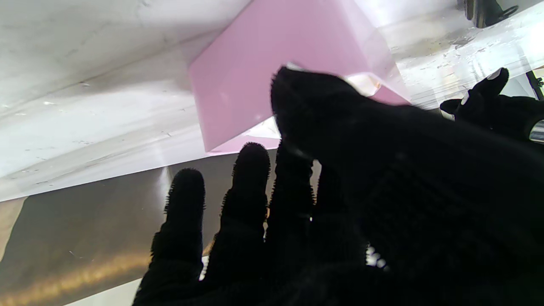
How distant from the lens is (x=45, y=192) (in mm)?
363

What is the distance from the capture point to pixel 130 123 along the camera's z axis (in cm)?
21.5

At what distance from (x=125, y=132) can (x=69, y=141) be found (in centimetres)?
4.7

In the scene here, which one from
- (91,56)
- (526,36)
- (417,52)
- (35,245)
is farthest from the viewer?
(35,245)

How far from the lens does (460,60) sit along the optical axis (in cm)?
32.2

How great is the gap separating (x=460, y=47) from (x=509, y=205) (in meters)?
0.321

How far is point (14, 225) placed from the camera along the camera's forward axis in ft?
1.104

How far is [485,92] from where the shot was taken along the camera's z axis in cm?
22.1

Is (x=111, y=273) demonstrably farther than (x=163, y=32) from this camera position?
Yes

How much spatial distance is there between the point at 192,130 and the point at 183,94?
105 mm

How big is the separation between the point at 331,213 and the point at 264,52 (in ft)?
0.265

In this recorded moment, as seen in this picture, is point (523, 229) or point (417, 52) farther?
point (417, 52)

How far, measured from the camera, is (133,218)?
0.395 metres

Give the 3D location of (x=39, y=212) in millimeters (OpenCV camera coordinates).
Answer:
(-357, 90, 352)

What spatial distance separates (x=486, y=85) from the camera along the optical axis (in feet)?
0.718

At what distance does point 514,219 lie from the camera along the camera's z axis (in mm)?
45

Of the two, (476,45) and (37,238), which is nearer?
(476,45)

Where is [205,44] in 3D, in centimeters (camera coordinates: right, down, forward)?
(-3.9, -6.5, 13.9)

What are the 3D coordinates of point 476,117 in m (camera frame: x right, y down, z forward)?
(0.200, -0.035, 0.224)

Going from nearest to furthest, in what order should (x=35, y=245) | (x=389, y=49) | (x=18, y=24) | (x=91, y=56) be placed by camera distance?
(x=18, y=24)
(x=91, y=56)
(x=389, y=49)
(x=35, y=245)

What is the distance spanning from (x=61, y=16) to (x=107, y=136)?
0.159 metres

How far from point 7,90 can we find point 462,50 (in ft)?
1.392

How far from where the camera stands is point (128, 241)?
38.2cm
